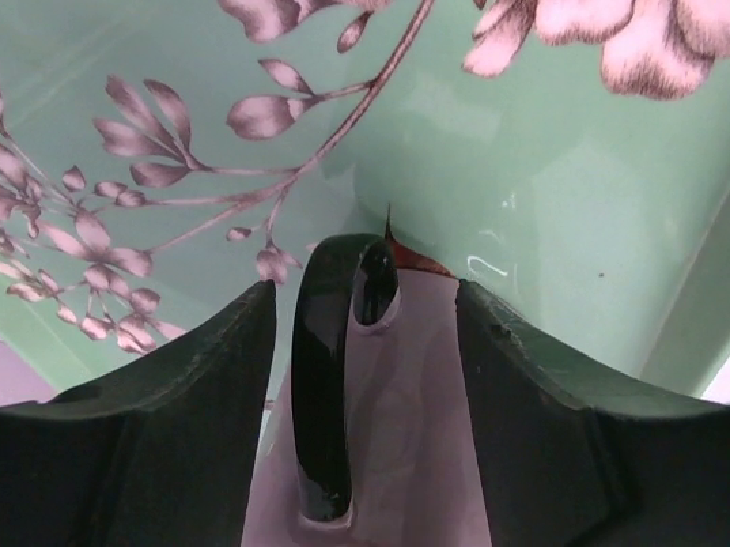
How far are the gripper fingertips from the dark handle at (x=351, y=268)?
38mm.

